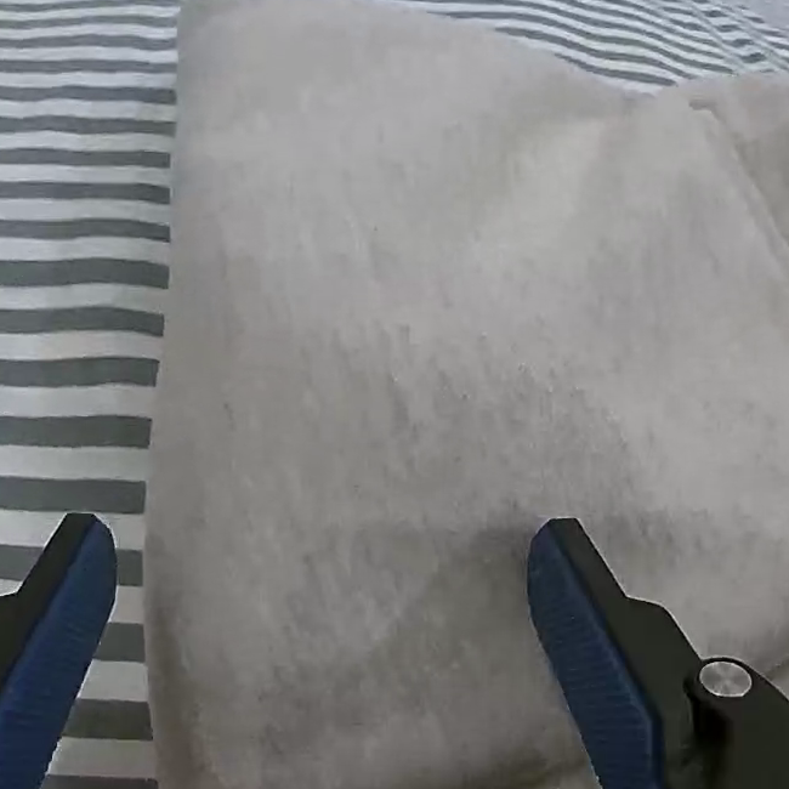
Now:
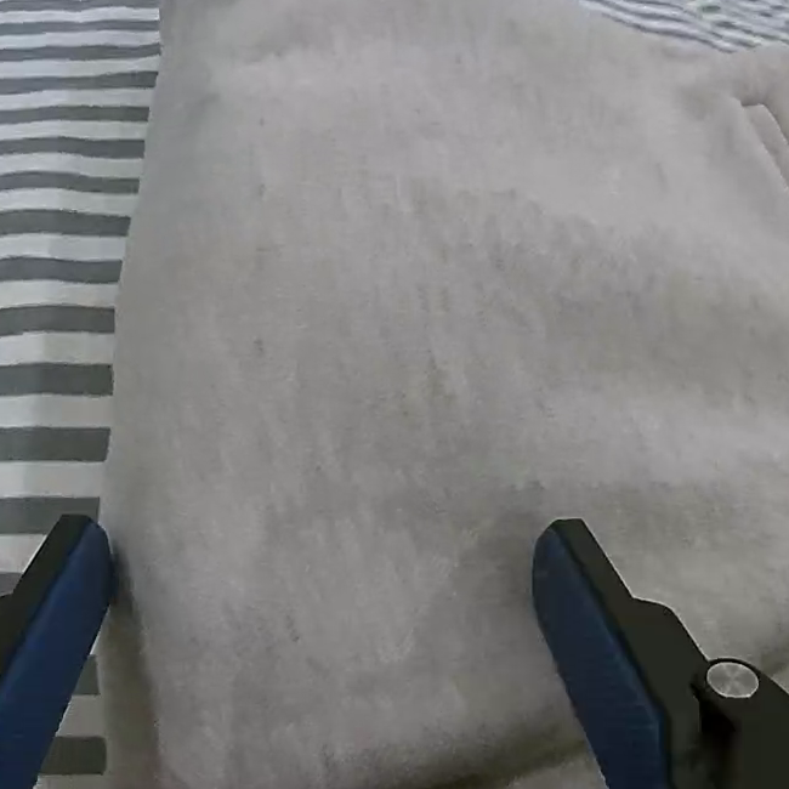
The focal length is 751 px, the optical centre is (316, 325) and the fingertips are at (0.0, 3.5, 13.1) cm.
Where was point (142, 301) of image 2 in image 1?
[174, 349]
